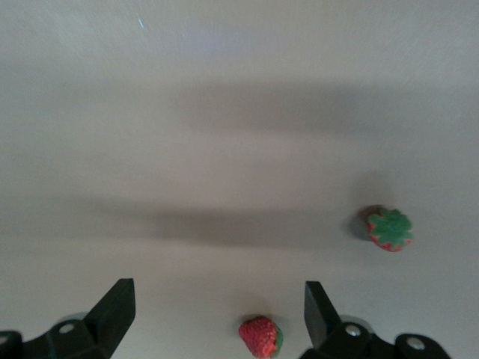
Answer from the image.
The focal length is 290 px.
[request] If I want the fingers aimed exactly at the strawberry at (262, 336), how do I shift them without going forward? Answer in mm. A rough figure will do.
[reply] Right: 30 millimeters and down: 85 millimeters
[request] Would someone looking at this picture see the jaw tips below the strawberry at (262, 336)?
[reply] No
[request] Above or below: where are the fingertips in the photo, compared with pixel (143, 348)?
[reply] Above
